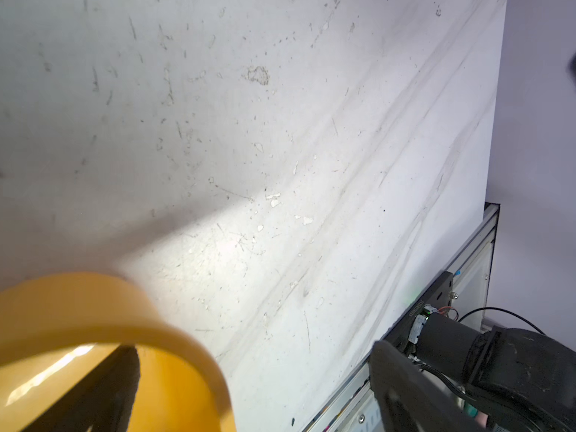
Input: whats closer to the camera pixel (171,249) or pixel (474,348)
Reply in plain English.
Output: I'd say pixel (171,249).
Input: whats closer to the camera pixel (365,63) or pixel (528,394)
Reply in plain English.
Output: I'd say pixel (365,63).
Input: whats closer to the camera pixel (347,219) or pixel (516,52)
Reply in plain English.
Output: I'd say pixel (347,219).
